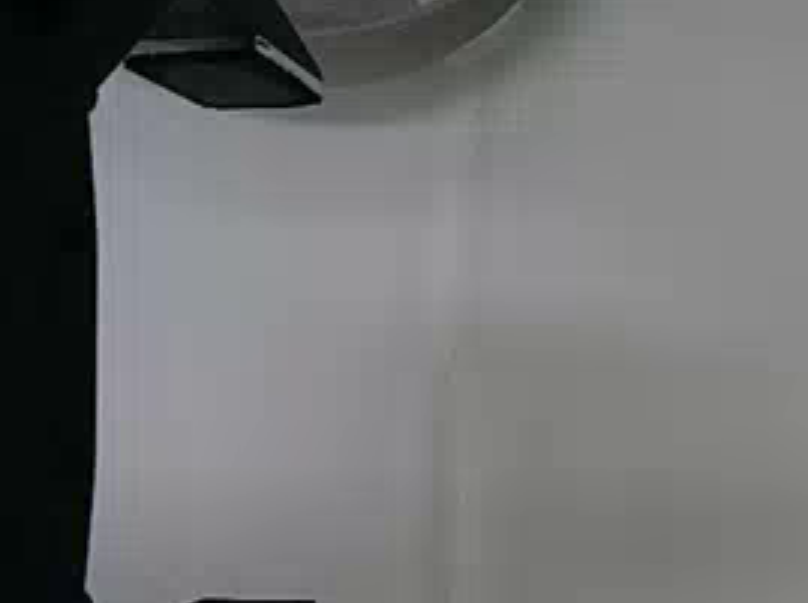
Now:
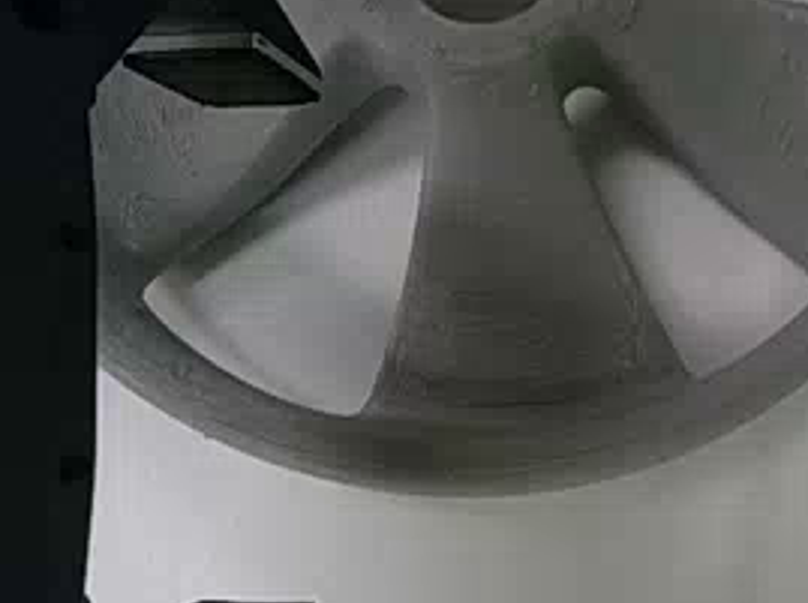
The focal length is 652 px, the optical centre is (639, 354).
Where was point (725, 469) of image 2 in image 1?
[463, 92]
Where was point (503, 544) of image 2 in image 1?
[318, 144]
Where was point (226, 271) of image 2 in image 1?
out of view
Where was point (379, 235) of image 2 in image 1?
out of view
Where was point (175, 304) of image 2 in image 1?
out of view
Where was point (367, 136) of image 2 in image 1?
out of view
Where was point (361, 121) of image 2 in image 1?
out of view
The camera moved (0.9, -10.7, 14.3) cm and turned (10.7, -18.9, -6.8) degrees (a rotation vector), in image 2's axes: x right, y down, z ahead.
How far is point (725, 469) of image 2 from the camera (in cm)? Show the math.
Same point in image 1: (463, 92)
Lens distortion: small
Without the rotation = (463, 92) rotated by (-10.7, 18.9, 6.8) degrees = (708, 225)
Parallax in y = 225 - 469 = -244 px
Pixels from centre = 225 - 354 = -129 px
Depth = (focal length * move down - pixels from centre * move ahead) / parallax = (652 * (-10.7) - (-129) * 14.3) / (-244) = (-6976.4 - (-1844.7)) / (-244) = -5131.7 / (-244) = 21.0 cm
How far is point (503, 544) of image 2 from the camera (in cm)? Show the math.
Same point in image 1: (318, 144)
Lens distortion: small
Without the rotation = (318, 144) rotated by (-10.7, 18.9, 6.8) degrees = (579, 266)
Parallax in y = 266 - 544 = -278 px
Pixels from centre = 266 - 354 = -88 px
Depth = (focal length * move down - pixels from centre * move ahead) / parallax = (652 * (-10.7) - (-88) * 14.3) / (-278) = (-6976.4 - (-1258.4)) / (-278) = -5718 / (-278) = 20.6 cm
